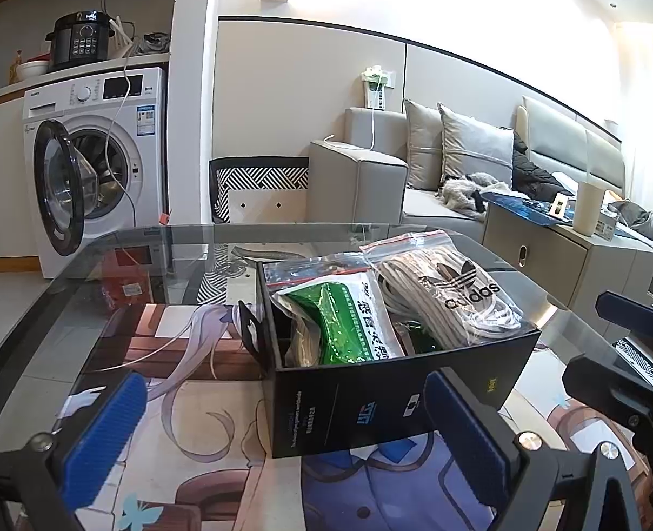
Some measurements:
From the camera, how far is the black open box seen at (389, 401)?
16.9 centimeters
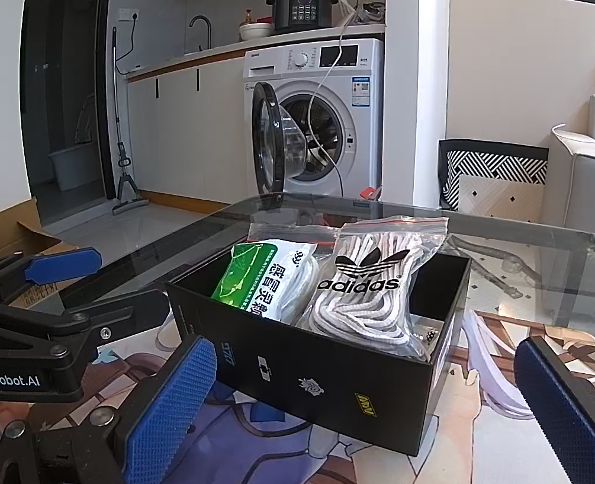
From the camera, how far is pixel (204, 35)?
220.0 centimeters
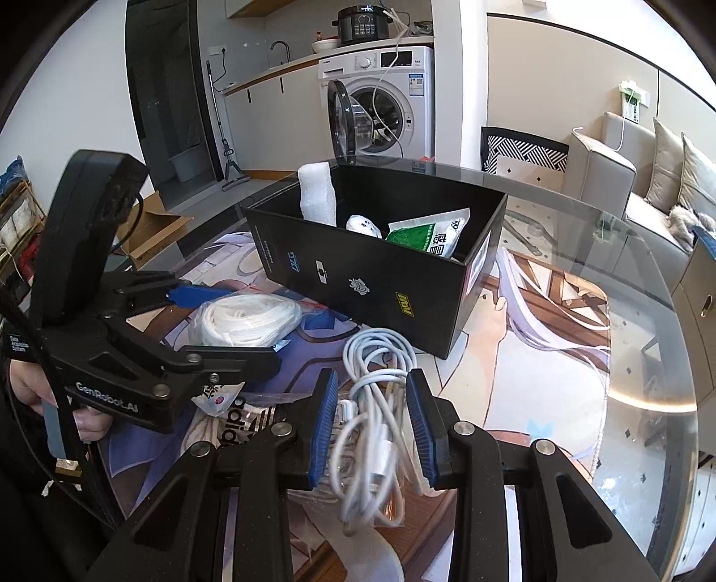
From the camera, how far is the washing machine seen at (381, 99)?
99.7 centimeters
